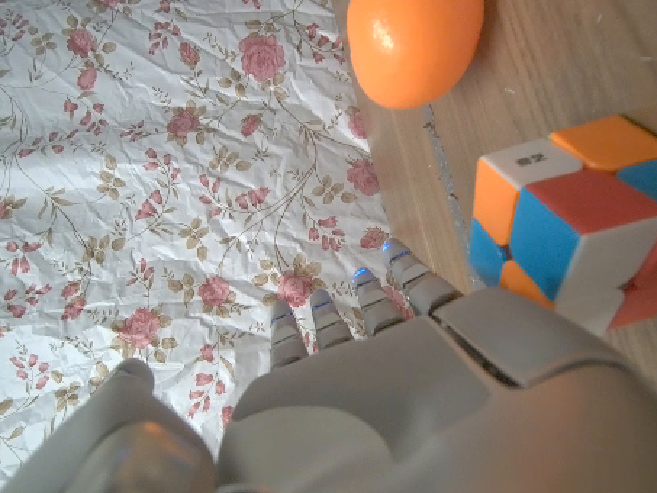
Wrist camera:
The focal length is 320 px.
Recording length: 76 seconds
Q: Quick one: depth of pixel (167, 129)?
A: ~577 mm
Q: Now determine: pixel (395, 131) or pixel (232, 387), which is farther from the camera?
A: Pixel (232, 387)
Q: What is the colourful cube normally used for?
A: It is a puzzle that people twist to match the colours on each side.
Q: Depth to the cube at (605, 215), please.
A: ~88 mm
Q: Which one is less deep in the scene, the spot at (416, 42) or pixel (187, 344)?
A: The spot at (416, 42)
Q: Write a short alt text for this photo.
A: A grey robotic hand reaches over a floral cloth beside a puzzle cube and a round orange object.
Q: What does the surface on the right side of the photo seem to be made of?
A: It seems to be made of wood or a wood-look material.
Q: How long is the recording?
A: 76 seconds
